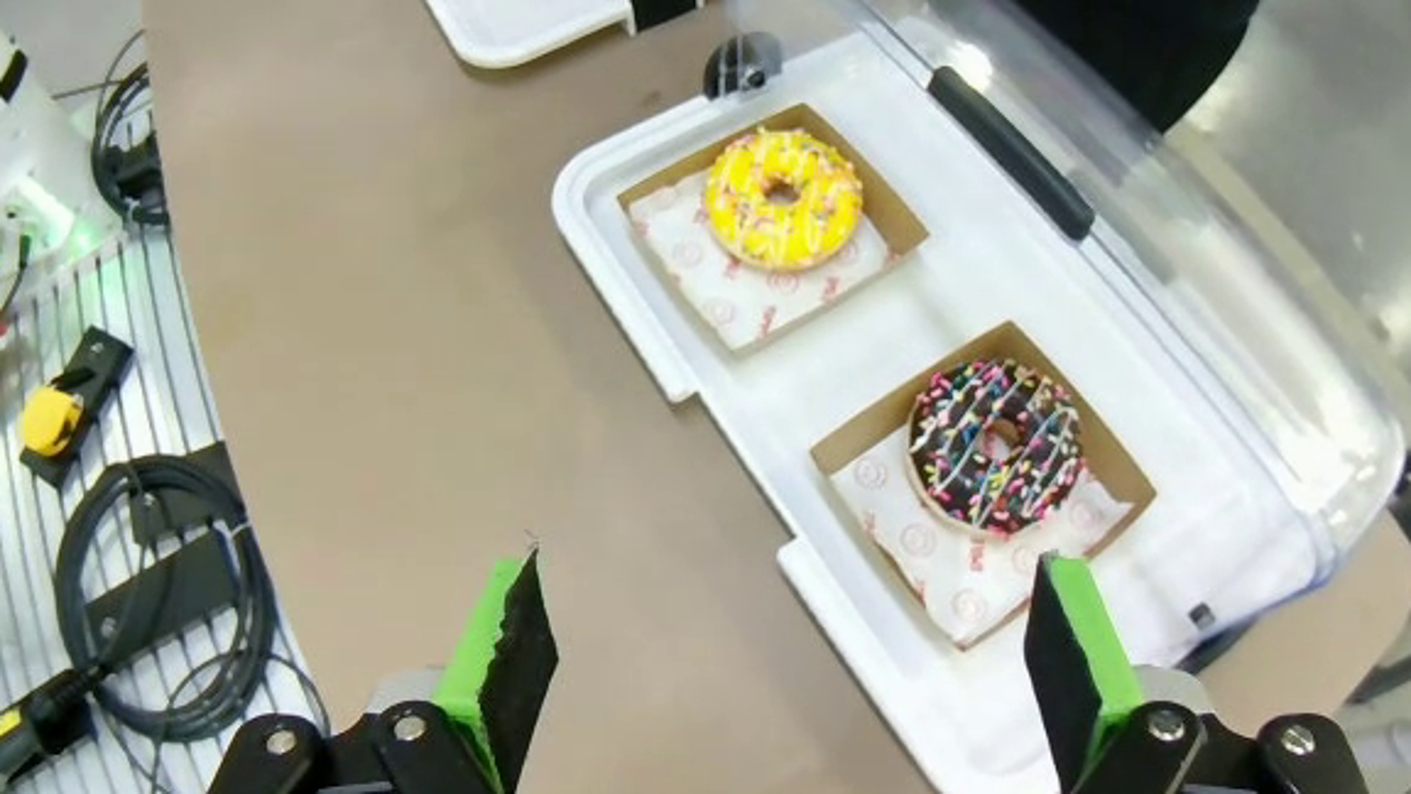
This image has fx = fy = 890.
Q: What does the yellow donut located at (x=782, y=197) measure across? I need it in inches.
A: Roughly 3.7 in
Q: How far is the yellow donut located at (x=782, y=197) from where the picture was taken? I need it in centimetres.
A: Roughly 52.6 cm
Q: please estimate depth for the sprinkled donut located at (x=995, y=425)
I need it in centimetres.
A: Roughly 44.8 cm
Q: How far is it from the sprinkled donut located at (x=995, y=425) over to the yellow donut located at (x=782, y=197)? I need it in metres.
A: Roughly 0.186 m
